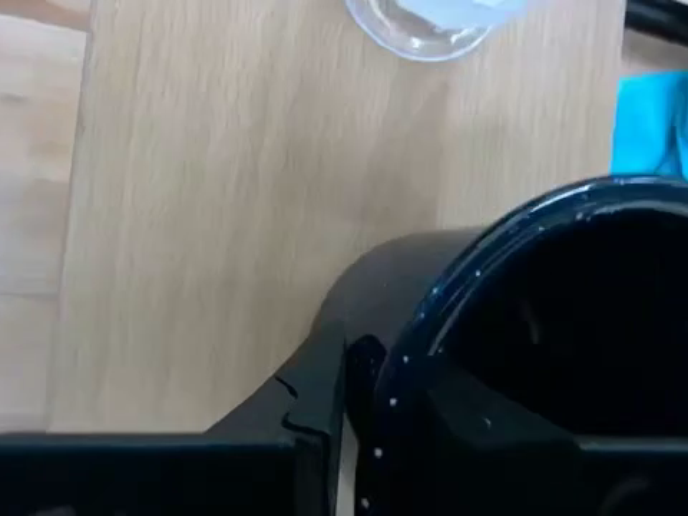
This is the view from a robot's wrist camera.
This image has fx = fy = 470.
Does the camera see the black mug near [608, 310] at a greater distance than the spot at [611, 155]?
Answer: no
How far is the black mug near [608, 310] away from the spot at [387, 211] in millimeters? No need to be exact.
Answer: about 79 millimetres
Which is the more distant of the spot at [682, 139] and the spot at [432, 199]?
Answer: the spot at [682, 139]
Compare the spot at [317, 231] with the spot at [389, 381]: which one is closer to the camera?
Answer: the spot at [389, 381]
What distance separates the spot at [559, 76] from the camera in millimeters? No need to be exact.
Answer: about 197 millimetres
